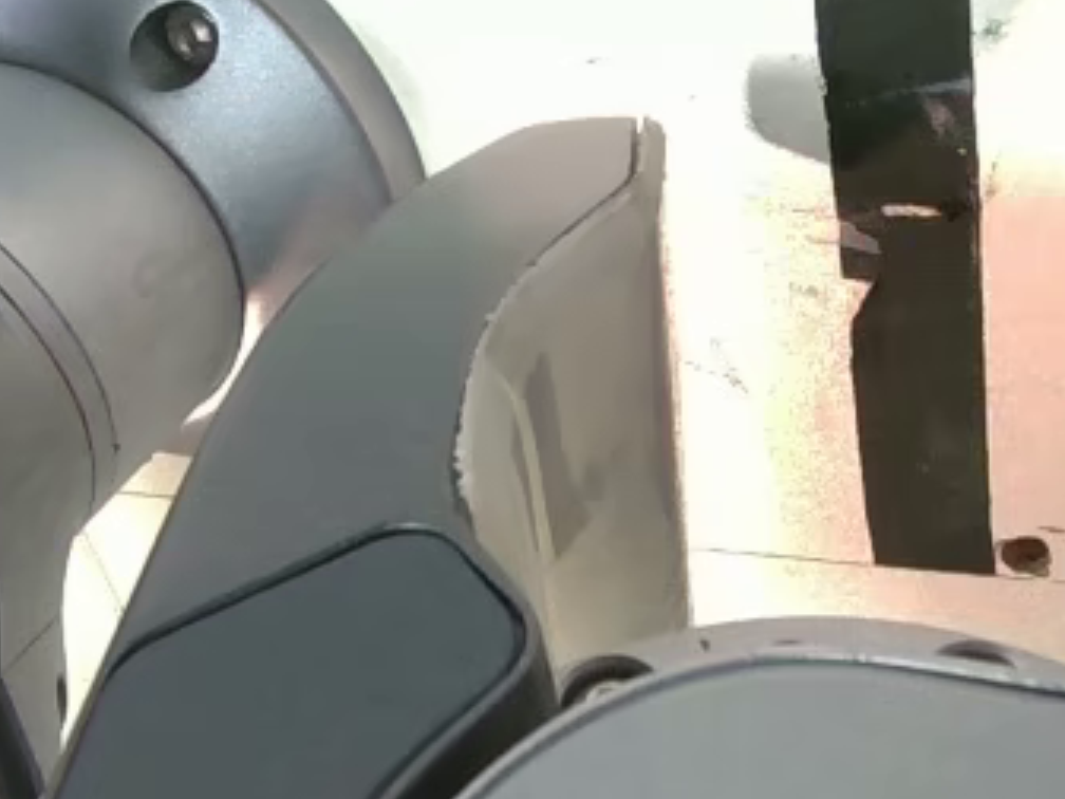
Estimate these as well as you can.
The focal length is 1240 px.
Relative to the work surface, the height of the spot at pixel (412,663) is 11.8 cm.
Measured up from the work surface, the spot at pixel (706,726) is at 12.0 cm.
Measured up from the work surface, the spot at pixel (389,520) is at 11.0 cm.
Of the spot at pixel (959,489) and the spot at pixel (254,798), the spot at pixel (254,798) is higher.
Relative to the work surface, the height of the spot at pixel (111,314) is 4.5 cm.
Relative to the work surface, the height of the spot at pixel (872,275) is 0.0 cm.
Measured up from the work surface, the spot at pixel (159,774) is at 12.7 cm.
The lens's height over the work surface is 15.8 cm.
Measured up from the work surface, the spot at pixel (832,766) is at 12.1 cm.
